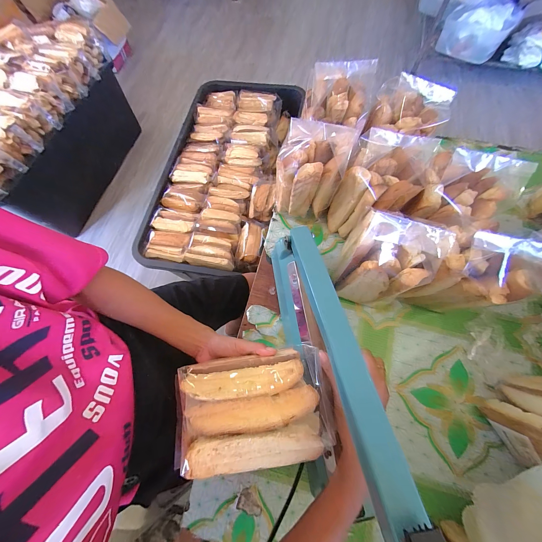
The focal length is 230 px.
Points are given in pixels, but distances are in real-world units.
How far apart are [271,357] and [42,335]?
0.247 metres

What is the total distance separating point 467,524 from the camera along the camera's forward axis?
270 millimetres

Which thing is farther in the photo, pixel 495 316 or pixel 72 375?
pixel 495 316

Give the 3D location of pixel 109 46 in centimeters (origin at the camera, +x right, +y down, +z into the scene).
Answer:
(-108.2, -150.6, 155.2)

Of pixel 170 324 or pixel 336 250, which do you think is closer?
pixel 170 324

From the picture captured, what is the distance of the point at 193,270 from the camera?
0.740 m

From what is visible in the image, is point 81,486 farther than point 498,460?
No

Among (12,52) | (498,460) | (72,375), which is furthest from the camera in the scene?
(12,52)

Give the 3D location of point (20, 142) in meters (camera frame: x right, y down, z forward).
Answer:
(-0.957, -0.488, 0.883)

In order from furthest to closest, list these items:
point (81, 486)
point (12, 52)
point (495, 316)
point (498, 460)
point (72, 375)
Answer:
point (12, 52), point (495, 316), point (498, 460), point (72, 375), point (81, 486)

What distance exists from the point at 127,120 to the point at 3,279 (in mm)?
1510

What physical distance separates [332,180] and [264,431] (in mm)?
369

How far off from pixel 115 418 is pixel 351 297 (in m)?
0.381

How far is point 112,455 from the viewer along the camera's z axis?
24.2 cm

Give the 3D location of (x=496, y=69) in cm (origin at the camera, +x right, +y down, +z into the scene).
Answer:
(135.3, -120.8, 138.7)

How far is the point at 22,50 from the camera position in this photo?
105.0 centimetres

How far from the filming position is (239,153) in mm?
891

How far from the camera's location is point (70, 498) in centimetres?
19.5

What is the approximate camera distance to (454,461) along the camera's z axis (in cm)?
35.7

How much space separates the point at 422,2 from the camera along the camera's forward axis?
5.574 feet

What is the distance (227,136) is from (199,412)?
0.996 metres

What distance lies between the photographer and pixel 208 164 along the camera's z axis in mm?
887

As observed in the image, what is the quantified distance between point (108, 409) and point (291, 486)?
0.284 meters
